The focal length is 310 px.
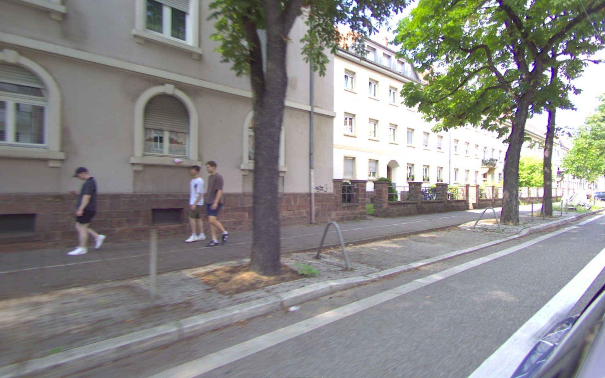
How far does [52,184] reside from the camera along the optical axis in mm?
6603

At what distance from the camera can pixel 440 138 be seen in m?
30.6

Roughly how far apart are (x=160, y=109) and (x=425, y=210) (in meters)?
13.6

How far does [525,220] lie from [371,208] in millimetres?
6787

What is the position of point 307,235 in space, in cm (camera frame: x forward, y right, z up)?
(883, 26, -137)

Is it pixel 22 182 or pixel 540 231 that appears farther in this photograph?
pixel 540 231

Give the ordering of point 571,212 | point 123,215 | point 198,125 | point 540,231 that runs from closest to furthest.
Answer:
point 123,215 → point 198,125 → point 540,231 → point 571,212

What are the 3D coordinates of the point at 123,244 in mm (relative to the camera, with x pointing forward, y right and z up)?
(7131, -3987, -1291)

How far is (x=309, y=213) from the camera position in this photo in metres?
11.2

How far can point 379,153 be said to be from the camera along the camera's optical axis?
944 inches

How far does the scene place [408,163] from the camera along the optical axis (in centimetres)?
2693

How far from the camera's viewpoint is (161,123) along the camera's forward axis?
814 centimetres

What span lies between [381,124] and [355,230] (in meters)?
16.0

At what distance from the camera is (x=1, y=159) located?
20.0ft

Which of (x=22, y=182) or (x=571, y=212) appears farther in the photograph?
(x=571, y=212)

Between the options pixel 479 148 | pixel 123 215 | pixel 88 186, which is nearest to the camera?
pixel 88 186

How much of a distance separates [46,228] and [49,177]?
3.33 ft

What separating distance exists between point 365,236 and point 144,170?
6.12 metres

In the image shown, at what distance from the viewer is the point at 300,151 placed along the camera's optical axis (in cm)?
1099

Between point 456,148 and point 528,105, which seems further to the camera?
point 456,148

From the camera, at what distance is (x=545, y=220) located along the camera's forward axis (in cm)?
1432

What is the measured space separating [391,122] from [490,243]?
57.9ft

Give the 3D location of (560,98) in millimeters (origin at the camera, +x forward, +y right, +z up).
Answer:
(12785, 10707, 3408)
